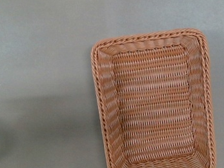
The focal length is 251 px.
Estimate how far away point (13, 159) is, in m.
0.630
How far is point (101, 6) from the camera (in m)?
0.564
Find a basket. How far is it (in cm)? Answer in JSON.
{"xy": [151, 36], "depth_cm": 51.6}
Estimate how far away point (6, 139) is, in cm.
62.2
